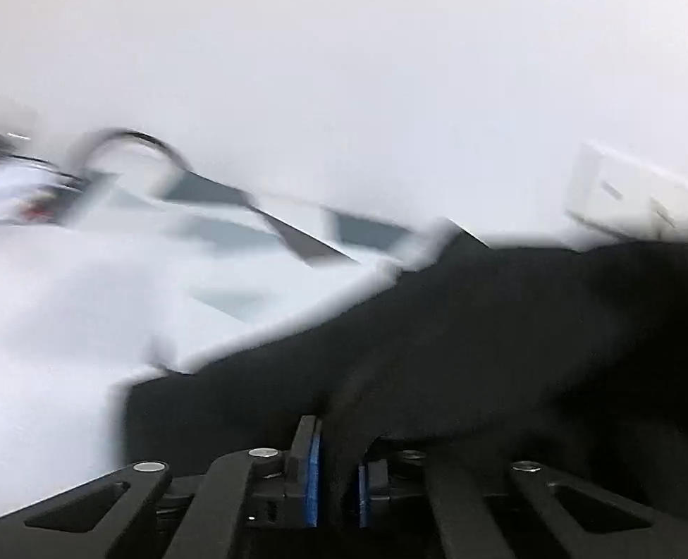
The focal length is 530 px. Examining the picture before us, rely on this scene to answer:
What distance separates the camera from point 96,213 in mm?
470

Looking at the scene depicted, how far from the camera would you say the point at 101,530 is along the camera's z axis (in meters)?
0.07

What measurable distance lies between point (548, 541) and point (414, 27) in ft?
1.90

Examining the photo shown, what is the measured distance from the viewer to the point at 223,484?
88 mm

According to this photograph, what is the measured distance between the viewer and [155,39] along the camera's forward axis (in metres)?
0.54

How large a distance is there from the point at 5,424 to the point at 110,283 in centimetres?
16.0

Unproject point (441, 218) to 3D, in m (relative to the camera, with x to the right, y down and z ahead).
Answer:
(0.120, -0.075, 0.634)

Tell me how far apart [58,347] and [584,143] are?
60.9 centimetres

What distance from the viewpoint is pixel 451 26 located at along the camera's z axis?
1.776 feet

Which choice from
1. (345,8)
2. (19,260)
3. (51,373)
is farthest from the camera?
(345,8)

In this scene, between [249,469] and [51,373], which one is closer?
[249,469]

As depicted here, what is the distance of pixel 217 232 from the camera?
1.565 ft

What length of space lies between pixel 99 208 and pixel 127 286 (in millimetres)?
176

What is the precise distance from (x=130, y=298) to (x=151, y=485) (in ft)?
0.92

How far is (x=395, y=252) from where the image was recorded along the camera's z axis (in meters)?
0.54

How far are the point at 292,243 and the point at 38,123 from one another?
0.39 meters

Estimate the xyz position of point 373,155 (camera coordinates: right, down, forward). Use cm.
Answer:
(3.4, -14.7, 60.4)

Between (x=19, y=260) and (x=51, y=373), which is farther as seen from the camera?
(x=19, y=260)

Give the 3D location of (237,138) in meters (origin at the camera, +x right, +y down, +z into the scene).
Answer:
(-0.126, -0.167, 0.592)

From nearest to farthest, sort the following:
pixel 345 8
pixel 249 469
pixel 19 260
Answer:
pixel 249 469 < pixel 19 260 < pixel 345 8

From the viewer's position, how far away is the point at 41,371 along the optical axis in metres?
0.25

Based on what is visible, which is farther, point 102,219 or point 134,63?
point 134,63

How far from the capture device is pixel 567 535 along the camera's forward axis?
0.07 metres
